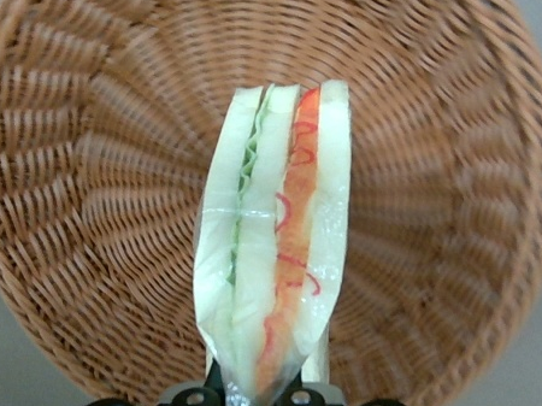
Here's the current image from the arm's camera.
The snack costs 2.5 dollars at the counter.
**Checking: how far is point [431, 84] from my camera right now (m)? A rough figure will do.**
0.24 meters

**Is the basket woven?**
Yes, it is woven.

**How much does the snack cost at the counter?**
It costs 2.5 dollars.

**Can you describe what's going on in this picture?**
A gripper at the bottom edge is holding a sandwich in clear plastic above a round brown wicker basket. The sandwich has pale bread with green and orange-red layers showing. A plain grey surface is visible around the basket at the corners.

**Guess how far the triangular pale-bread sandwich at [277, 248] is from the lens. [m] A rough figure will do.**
0.14 meters

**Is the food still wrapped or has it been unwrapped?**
It is still wrapped in clear plastic.

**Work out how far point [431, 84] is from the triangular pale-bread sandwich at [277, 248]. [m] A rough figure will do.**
0.15 meters

